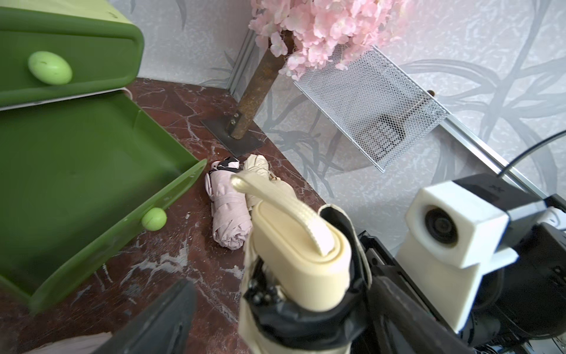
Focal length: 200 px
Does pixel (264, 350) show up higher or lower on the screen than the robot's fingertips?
In the 2D image, pixel (264, 350) appears lower than the robot's fingertips.
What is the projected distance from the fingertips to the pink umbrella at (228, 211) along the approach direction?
The pink umbrella at (228, 211) lies ahead of the gripper tips, along the gripper axis, by 22.4 cm.
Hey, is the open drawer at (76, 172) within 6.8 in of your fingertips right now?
no
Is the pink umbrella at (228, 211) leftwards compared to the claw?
yes
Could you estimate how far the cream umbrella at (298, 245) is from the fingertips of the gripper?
The cream umbrella at (298, 245) is located 3.2 cm from the end effector's fingertips.
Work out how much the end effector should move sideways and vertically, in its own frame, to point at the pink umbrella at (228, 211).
The alignment correction needed for the pink umbrella at (228, 211) in the gripper's own frame is 9.4 cm to the left and 12.3 cm down.
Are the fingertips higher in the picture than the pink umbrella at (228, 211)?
No.
